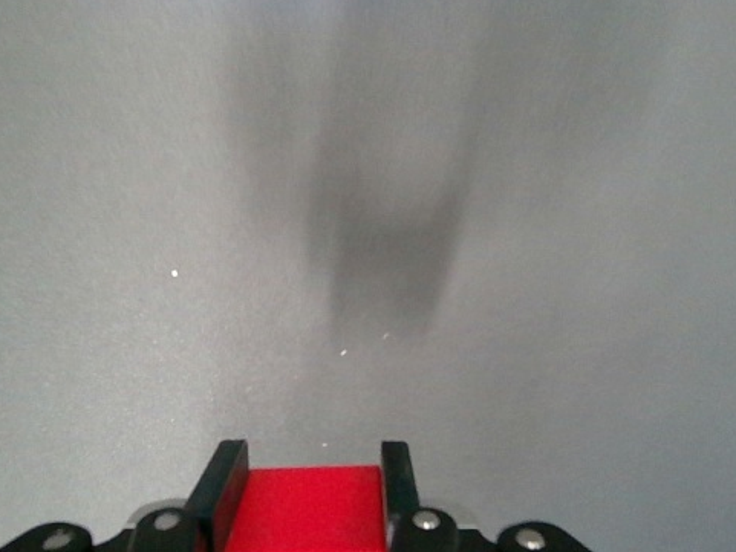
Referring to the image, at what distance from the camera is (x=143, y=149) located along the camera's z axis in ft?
0.643

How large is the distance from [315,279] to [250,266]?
0.96 inches

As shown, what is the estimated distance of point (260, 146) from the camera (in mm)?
200

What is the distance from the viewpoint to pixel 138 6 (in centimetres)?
18.2

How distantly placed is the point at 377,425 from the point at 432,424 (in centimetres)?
2.3

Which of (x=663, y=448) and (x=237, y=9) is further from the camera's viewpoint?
(x=663, y=448)

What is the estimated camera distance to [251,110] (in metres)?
0.196

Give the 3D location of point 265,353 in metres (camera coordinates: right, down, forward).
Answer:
(-0.039, 0.030, 0.225)

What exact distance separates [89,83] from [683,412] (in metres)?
0.261

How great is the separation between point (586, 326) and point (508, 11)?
4.73 inches

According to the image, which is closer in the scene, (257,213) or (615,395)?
(257,213)

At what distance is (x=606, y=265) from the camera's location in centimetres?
22.7

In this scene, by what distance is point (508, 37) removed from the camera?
19.7cm

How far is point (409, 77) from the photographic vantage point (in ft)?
0.649

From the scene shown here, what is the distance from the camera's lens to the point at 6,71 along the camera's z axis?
18.4cm

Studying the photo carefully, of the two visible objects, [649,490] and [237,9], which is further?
[649,490]

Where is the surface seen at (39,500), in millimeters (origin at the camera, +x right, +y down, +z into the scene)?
(-136, 93, 236)

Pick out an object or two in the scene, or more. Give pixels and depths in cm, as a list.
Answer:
- red cube [303,523]: 13.4 cm
